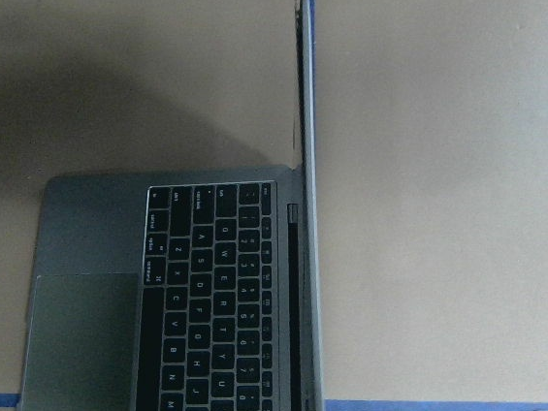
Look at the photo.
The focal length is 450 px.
<question>What is the distance between the camera and the point at [157, 370]? Answer in inches.</question>
<answer>13.6 inches</answer>
<question>Would you say the point at [338, 228] sits under 27 inches away from the camera?</question>
<answer>yep</answer>
<question>is the point at [508, 370] more distant from the lens than the point at [506, 52]</question>
<answer>nope</answer>
<question>What is the true 3D distance from the point at [495, 262] to the point at [157, 370]? Answer in inches.</question>
<answer>10.9 inches</answer>
<question>In three-dimensional space, how far apart are the point at [254, 82] and the point at [506, 52]? Answer in inches.</question>
<answer>9.1 inches</answer>
<question>Tell me the distance between the camera and the point at [134, 119]. Answer in inches.</question>
<answer>15.9 inches</answer>
